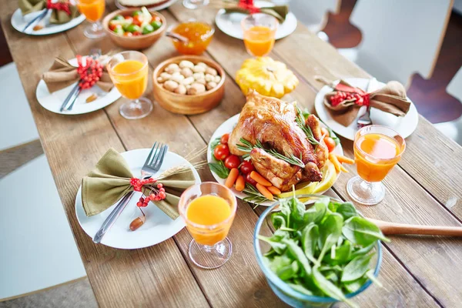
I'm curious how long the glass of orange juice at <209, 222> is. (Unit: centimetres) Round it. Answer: Approximately 13 cm
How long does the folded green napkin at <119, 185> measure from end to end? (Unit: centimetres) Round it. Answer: Approximately 18 cm
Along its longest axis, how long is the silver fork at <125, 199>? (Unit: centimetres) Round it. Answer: Approximately 21 cm
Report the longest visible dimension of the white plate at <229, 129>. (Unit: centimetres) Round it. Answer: Approximately 25 cm
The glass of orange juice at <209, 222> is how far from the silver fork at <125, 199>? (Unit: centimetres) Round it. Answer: Approximately 18 cm
